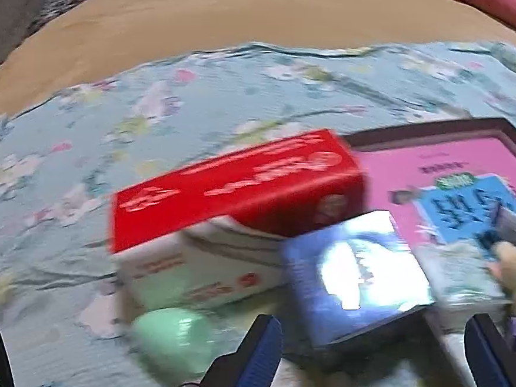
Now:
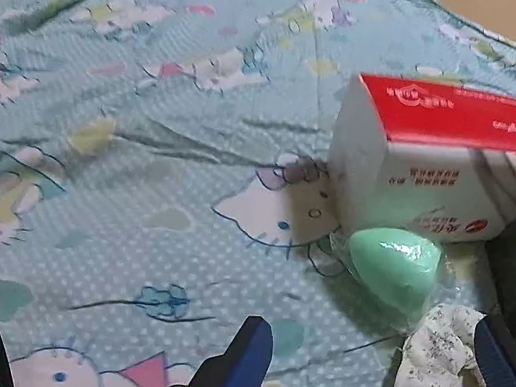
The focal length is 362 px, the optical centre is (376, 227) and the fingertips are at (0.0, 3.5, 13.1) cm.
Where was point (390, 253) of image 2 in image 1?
[154, 330]
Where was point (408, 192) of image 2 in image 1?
[156, 279]
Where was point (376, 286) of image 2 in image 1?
[155, 357]
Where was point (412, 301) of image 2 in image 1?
[178, 363]
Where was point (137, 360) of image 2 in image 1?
out of view
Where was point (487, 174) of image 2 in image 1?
[206, 244]
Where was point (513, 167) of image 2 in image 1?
[230, 228]
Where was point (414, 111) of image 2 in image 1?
[140, 214]
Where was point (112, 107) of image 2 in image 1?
[7, 263]
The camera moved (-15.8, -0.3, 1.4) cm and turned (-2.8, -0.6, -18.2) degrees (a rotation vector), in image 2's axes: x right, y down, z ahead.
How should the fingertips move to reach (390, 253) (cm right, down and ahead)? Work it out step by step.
In image 1: (154, 330)
Lens distortion: too large to triangulate
Estimated depth: about 17.8 cm
Right of the camera = (x - centre x) * depth / focal length = (390 - 376) * 17.8 / 362 = 0.7 cm
Down from the camera = (y - centre y) * depth / focal length = (253 - 227) * 17.8 / 362 = 1.3 cm
From the fingertips = (right, down, depth) - fingertips = (0.7, 1.3, 17.8) - (0.0, 3.5, 13.1) = (0.7, -2.2, 4.7) cm
Is that point where the fingertips would close? no
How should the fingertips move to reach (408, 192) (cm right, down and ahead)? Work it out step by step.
In image 1: (156, 279)
Lens distortion: too large to triangulate
Estimated depth: about 18.4 cm
Right of the camera = (x - centre x) * depth / focal length = (408 - 376) * 18.4 / 362 = 1.6 cm
Down from the camera = (y - centre y) * depth / focal length = (192 - 227) * 18.4 / 362 = -1.8 cm
From the fingertips = (right, down, depth) - fingertips = (1.6, -1.8, 18.4) - (0.0, 3.5, 13.1) = (1.6, -5.3, 5.3) cm
Is that point where the fingertips would close? no
